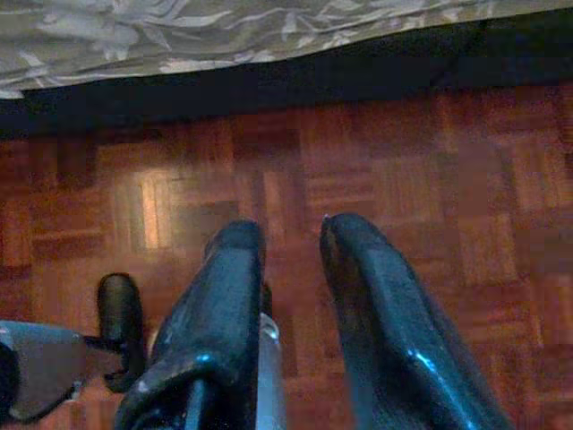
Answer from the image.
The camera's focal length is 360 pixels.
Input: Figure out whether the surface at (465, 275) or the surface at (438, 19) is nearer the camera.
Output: the surface at (438, 19)
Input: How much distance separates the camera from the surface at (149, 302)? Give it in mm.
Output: about 674 mm
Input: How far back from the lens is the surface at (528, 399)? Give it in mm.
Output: about 698 mm
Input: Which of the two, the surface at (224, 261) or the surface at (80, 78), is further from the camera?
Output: the surface at (80, 78)
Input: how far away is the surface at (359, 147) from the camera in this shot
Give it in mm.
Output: about 697 mm
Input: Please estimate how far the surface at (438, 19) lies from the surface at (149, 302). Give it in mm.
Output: about 655 mm
